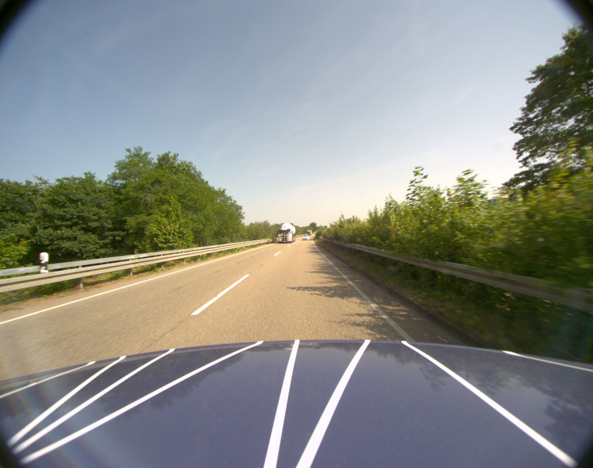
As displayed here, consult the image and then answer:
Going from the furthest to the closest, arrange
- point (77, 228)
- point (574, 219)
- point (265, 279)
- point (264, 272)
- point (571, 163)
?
point (77, 228)
point (571, 163)
point (264, 272)
point (265, 279)
point (574, 219)

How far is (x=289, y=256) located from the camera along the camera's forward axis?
15586 mm

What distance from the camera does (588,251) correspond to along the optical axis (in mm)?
2162

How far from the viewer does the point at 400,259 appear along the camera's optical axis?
5611mm

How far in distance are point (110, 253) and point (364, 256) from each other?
28.1 meters

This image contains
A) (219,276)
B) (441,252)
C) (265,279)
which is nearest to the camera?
(441,252)

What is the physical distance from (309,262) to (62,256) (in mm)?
27779

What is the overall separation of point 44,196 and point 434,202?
1683 inches

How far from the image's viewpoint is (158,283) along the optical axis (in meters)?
7.96

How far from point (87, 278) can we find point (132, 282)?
204 cm

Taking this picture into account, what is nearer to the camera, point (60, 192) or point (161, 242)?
point (161, 242)

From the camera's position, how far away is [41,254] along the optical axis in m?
23.6

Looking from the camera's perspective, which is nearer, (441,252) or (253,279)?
(441,252)

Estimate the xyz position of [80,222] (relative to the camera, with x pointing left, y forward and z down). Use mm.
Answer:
(24388, 23372, -1497)

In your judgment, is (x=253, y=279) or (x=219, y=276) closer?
(x=253, y=279)

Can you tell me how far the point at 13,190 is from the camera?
23.5 metres

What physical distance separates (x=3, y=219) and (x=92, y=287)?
29.0 meters

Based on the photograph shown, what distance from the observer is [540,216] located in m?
3.01

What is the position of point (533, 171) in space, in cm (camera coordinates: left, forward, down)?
(-1759, 1551, -481)

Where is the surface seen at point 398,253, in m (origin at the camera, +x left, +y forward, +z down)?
(-3.16, 6.54, 0.54)

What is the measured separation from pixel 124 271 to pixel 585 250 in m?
11.8

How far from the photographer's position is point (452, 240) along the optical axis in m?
4.14

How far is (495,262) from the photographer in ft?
12.0
